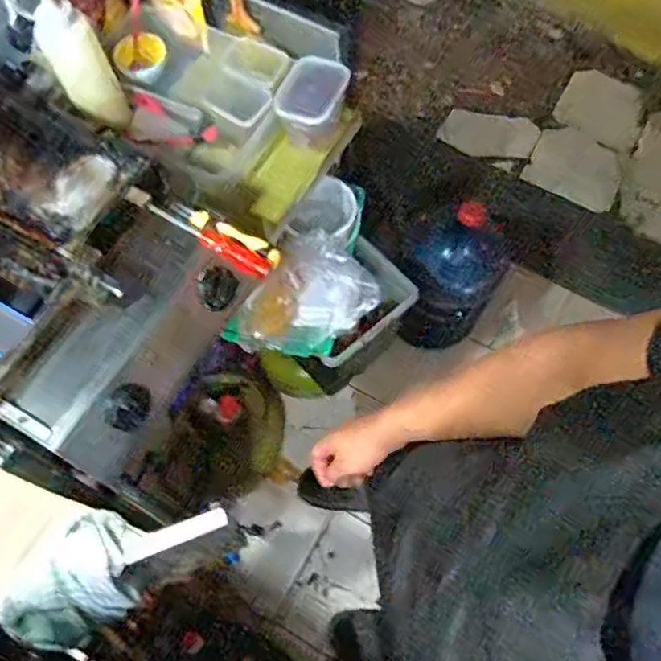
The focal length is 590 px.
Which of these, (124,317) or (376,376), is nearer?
(124,317)

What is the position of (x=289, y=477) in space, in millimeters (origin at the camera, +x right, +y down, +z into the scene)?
(-103, 372, 1501)

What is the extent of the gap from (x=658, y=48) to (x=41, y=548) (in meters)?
2.574

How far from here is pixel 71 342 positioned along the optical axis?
0.704 metres

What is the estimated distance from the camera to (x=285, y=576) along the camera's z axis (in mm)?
1358

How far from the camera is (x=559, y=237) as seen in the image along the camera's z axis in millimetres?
1811

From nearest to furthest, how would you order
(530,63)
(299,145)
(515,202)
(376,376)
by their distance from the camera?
(299,145) < (376,376) < (515,202) < (530,63)

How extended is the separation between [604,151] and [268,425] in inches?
58.74

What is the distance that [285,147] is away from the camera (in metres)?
1.015

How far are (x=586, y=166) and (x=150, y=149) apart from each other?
5.062ft

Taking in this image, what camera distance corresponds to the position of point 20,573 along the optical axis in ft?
5.357

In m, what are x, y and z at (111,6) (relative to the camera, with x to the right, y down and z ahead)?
(-0.393, -0.580, 1.062)

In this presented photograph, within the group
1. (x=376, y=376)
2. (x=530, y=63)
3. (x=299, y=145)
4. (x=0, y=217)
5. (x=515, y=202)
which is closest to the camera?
(x=0, y=217)

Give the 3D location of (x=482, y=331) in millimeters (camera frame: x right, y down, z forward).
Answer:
(411, 3, 1598)

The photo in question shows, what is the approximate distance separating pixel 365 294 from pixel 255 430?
18.33 inches

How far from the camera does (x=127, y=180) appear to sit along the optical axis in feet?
2.384

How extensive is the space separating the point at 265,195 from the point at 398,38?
1.319m

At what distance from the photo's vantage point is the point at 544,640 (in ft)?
0.851

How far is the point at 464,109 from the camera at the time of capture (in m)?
1.951

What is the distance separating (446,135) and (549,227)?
0.448 m

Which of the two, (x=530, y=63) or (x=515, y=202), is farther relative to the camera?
(x=530, y=63)

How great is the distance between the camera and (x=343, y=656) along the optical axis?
1.322 metres
